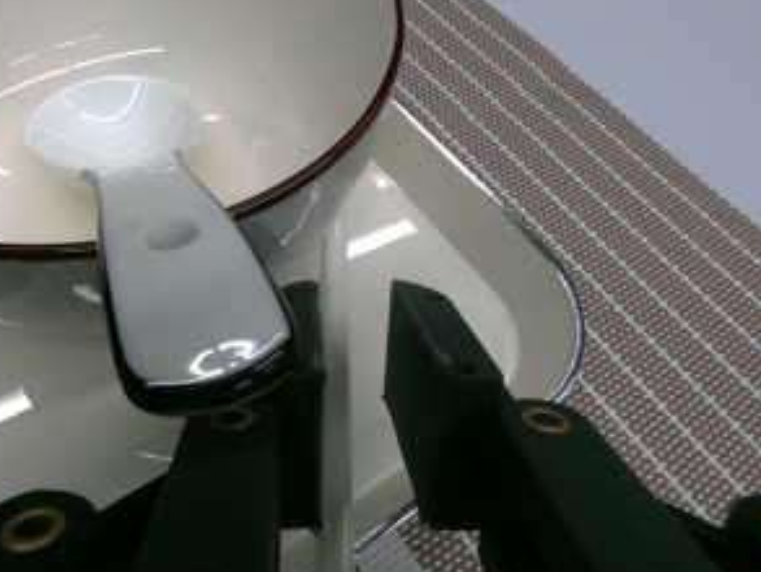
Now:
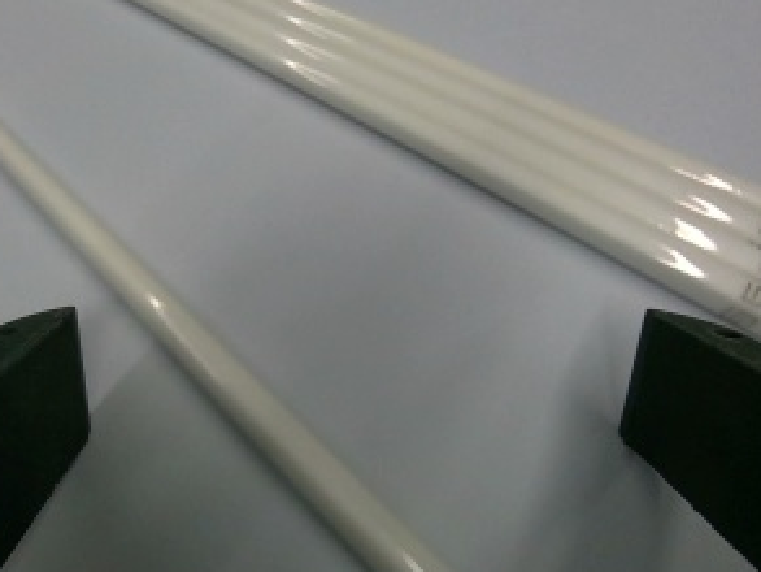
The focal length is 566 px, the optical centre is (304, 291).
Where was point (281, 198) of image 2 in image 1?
out of view
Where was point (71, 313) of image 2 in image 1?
on the gripper
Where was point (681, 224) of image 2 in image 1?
out of view
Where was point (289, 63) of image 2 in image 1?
out of view
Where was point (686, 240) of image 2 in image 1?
out of view
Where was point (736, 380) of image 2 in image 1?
on the gripper
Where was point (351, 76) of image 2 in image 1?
out of view
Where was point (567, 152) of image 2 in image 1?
out of view
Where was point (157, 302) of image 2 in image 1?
out of view
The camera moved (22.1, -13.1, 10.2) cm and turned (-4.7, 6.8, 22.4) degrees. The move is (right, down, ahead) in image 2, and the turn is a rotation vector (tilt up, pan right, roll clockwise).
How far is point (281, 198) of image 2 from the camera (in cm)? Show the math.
In image 1: out of view, so can't triangulate
Depth ≈ 11.8 cm
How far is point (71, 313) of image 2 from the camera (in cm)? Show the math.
In image 1: it moves with the camera, so can't triangulate
Depth ≈ 8.1 cm
